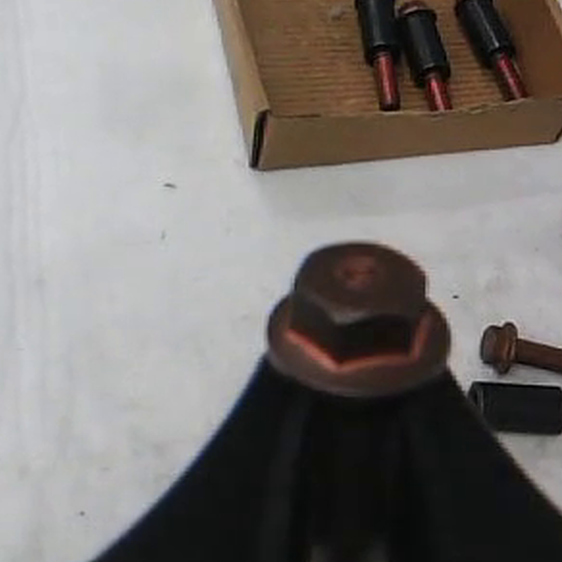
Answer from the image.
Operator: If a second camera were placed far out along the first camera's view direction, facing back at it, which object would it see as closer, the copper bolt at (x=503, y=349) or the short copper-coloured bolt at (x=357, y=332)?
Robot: the copper bolt
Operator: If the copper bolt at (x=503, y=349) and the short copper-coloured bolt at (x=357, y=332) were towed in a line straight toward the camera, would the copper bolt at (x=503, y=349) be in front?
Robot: no
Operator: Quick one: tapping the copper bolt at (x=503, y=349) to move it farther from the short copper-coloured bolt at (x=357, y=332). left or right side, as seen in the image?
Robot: left
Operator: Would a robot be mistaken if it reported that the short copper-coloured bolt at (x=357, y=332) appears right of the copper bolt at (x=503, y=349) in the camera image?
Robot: yes
